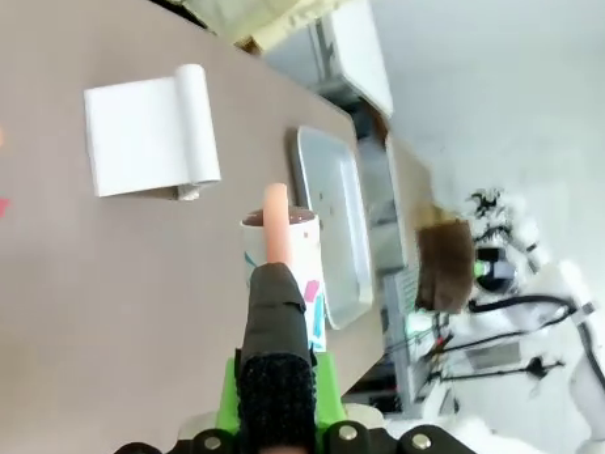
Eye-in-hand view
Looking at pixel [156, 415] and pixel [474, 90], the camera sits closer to pixel [156, 415].
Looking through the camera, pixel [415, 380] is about 86 inches away.
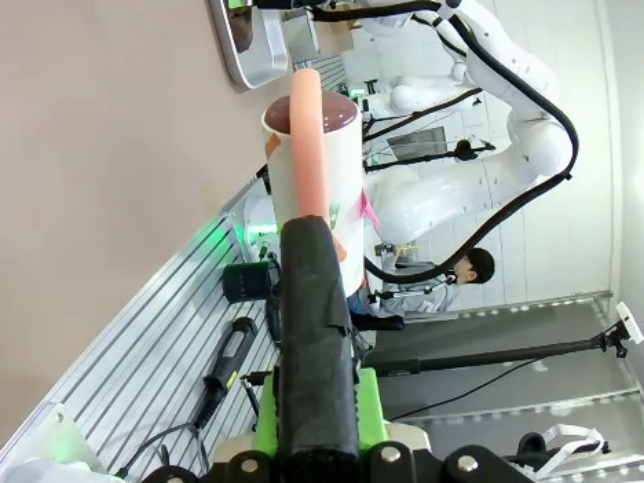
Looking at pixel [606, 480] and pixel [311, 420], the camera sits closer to pixel [311, 420].
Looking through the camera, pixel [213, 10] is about 29 inches away.
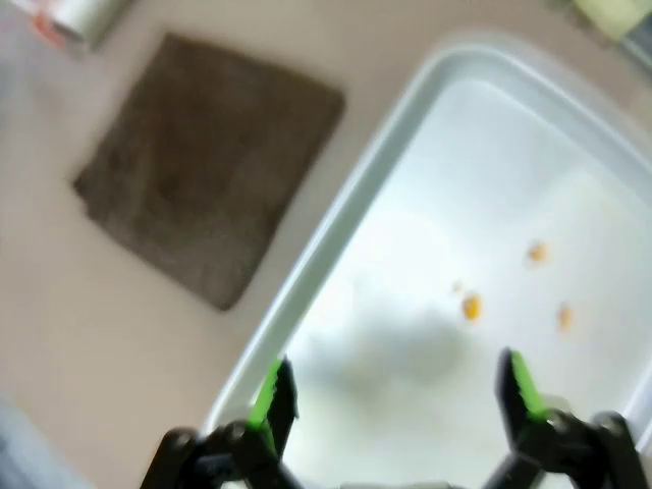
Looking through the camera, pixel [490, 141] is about 9 inches away.
